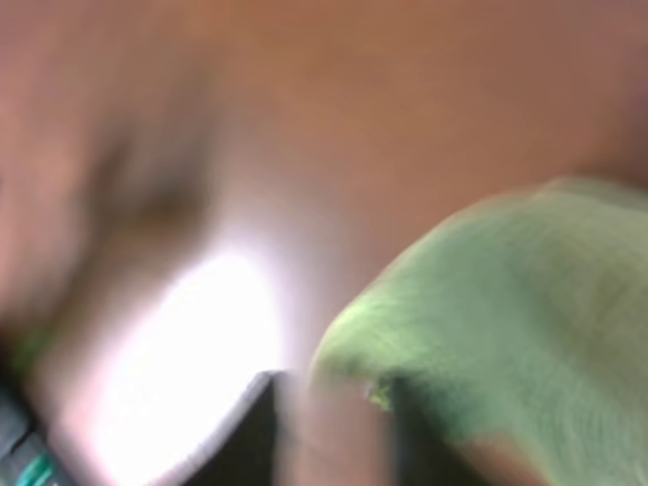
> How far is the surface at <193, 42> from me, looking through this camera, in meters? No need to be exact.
0.44 m.
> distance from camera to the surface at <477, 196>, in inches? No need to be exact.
15 in.
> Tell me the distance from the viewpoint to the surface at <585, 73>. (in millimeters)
358 mm.
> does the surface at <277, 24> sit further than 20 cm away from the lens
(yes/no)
Yes.
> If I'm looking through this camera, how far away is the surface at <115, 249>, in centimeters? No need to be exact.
44 cm.
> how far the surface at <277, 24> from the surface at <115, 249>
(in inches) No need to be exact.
11 in.
